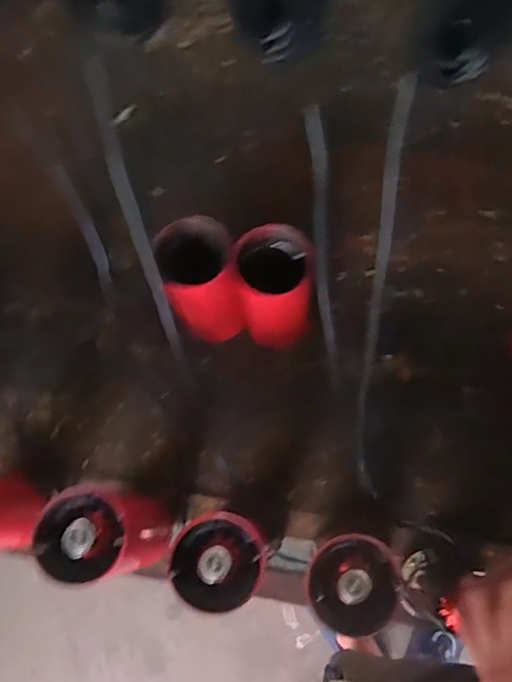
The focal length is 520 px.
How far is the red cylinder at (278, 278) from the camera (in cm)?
58.3
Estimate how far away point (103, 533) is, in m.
0.467
